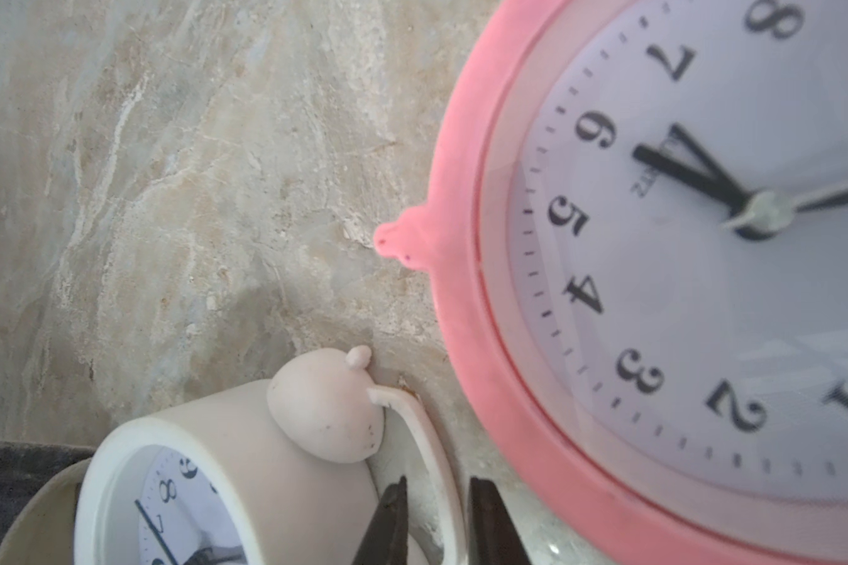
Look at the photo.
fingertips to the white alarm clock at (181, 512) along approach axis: 0.017 m.
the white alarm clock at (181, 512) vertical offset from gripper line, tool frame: Down by 0.031 m.
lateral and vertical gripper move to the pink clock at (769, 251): Right by 0.053 m and up by 0.057 m.
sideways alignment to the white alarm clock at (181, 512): Left by 0.077 m.
